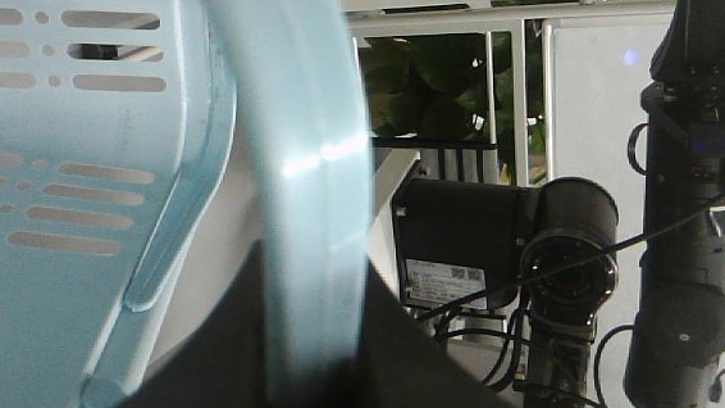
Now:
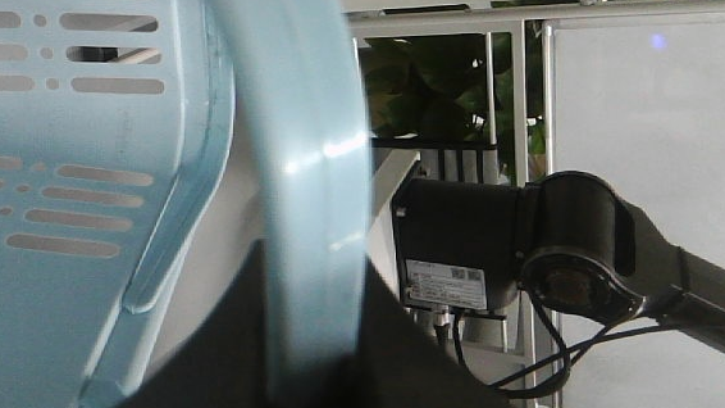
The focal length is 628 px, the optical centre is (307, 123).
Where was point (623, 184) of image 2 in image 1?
[622, 186]
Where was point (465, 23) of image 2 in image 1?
[465, 23]
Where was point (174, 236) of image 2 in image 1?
[171, 239]
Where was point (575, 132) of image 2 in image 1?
[576, 132]
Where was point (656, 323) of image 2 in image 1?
moved
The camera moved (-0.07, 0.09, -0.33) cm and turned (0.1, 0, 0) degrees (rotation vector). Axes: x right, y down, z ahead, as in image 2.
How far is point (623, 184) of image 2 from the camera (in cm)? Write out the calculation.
Match in image 1: (622, 186)
Lens distortion: small
Corrected for the turn = (622, 186) rotated by (-0.1, 0, 0) degrees = (622, 187)
Parallax in y = 187 - 184 = 3 px, too small to triangulate
Depth ~ 113.3 cm
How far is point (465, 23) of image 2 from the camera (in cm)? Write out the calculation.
Match in image 1: (465, 23)
Lens distortion: small
Corrected for the turn = (465, 23) rotated by (-0.1, 0, 0) degrees = (465, 24)
Parallax in y = 24 - 23 = 1 px, too small to triangulate
Depth ~ 105.3 cm
